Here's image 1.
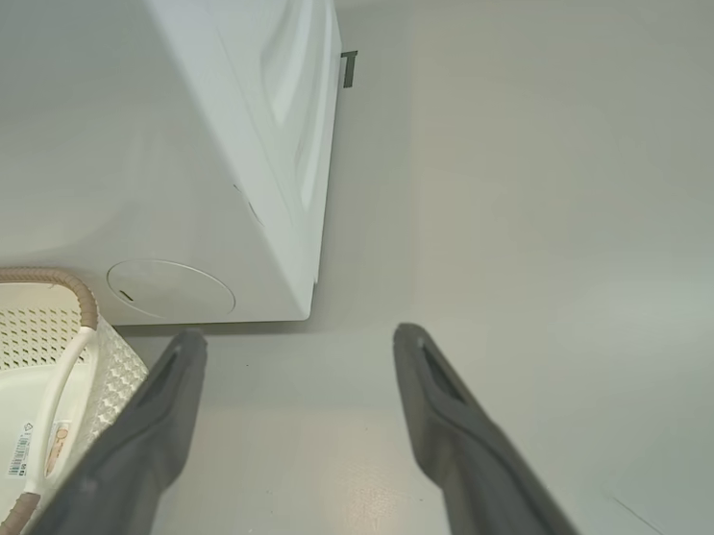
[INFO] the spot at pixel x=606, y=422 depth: 35.8 centimeters
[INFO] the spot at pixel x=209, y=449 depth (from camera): 39.2 centimeters
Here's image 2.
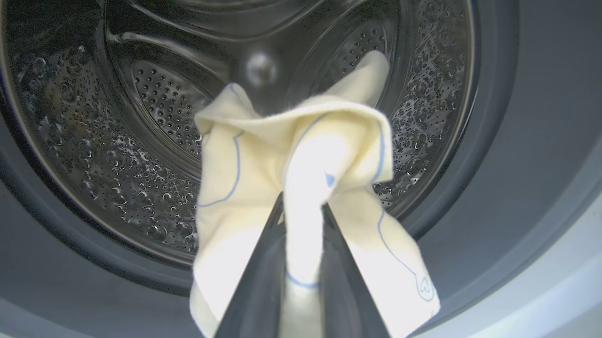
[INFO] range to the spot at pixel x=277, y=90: 39.9 centimeters
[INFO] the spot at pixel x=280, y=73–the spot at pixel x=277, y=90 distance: 2.9 centimeters
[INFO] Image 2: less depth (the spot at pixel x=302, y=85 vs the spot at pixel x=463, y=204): The spot at pixel x=463, y=204
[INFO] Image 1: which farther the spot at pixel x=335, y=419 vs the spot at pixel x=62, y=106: The spot at pixel x=335, y=419
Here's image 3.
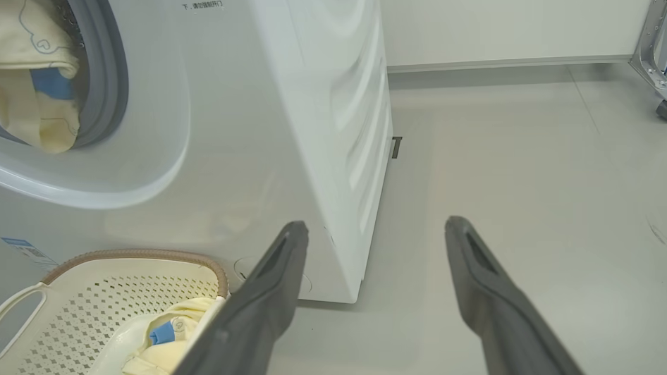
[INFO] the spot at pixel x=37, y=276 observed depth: 70.6 centimeters
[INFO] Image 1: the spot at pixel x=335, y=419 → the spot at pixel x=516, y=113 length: 38.2 centimeters
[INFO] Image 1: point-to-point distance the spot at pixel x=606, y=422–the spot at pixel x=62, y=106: 40.5 centimeters
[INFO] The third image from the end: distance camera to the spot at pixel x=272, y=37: 34.4 centimeters
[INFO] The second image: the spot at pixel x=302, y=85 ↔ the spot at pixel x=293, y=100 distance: 3.0 centimeters
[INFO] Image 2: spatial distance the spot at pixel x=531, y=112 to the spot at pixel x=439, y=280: 11.9 centimeters
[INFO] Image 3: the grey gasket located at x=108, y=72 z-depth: 32.0 centimeters
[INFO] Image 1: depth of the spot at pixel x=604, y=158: 48.7 centimeters
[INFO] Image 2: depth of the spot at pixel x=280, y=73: 38.8 centimeters
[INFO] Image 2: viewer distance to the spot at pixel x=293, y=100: 41.4 centimeters
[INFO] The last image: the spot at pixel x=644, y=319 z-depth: 39.5 centimeters
